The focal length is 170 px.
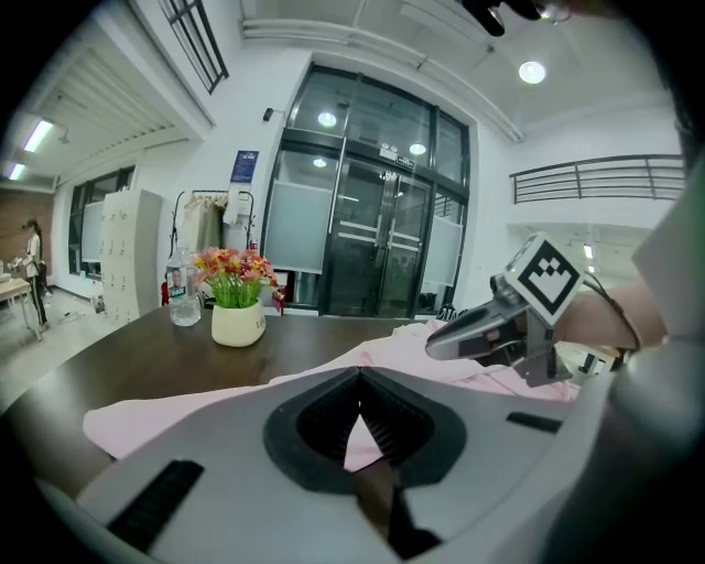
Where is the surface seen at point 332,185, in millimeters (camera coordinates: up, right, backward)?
(1453, -346, -2243)

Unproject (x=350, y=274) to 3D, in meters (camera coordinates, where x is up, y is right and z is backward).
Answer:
(0.136, -0.072, -2.531)

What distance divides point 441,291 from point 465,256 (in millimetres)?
840

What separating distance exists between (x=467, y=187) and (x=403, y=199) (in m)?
1.604

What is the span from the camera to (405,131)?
7.632 ft

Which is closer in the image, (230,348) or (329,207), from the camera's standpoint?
(230,348)

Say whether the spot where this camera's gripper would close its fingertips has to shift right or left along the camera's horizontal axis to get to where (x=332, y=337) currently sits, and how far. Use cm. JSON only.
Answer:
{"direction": "left", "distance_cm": 6.5}

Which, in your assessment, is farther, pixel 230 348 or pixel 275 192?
pixel 275 192

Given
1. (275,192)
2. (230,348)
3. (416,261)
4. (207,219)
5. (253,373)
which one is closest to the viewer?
(253,373)

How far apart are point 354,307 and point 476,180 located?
11.238 ft

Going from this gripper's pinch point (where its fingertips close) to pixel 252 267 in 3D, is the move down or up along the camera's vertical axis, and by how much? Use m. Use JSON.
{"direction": "up", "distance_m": 0.086}

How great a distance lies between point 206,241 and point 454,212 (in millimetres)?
3900

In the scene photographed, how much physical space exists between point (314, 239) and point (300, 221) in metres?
0.328

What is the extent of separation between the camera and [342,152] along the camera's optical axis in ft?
6.738

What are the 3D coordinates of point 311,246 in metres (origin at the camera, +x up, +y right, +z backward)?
(0.547, -0.644, -2.345)

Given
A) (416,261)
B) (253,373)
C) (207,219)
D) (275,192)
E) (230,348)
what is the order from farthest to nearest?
(416,261) → (275,192) → (207,219) → (230,348) → (253,373)

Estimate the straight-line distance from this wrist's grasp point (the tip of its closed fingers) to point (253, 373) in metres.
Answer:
0.227

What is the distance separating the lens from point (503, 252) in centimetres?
295.4

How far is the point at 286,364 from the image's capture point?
27.0 centimetres

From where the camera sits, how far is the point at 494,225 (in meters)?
2.735

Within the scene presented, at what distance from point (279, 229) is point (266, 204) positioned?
0.399 meters

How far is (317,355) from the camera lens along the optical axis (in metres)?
0.313

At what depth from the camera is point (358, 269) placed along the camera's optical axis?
2543 millimetres

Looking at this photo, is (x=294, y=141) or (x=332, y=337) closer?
(x=332, y=337)

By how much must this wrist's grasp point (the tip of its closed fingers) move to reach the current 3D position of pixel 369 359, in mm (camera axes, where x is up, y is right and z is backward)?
(-92, 19, -192)

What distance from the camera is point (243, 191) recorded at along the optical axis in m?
1.520

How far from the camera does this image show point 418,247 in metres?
2.725
